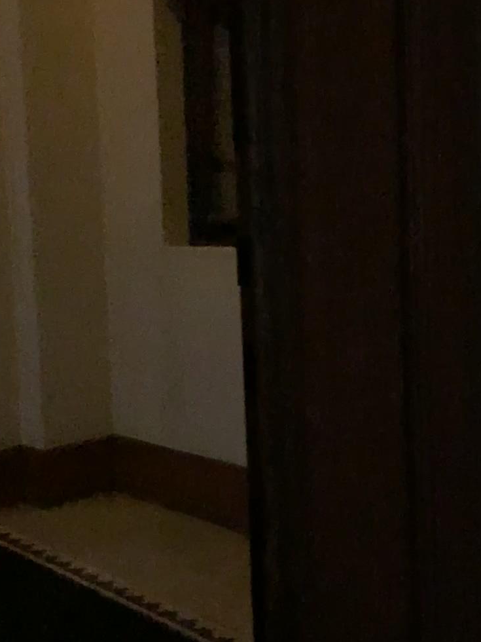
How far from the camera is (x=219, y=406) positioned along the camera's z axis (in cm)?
361

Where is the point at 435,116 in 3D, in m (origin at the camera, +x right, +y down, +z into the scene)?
(0.19, -0.20, 1.01)

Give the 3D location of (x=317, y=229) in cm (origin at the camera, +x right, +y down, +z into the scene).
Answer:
(7, -8, 91)

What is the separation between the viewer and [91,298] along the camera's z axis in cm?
400

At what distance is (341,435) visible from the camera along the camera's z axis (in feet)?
3.16

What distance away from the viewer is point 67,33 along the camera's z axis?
384 centimetres

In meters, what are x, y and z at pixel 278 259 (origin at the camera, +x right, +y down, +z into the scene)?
(0.03, -0.05, 0.86)

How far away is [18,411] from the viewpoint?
3965mm

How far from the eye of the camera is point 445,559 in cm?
107

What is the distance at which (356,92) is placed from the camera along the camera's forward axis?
0.95 m

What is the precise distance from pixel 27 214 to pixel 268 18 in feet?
10.3

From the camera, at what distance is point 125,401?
13.4 ft

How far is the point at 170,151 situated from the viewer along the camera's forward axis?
3754 mm
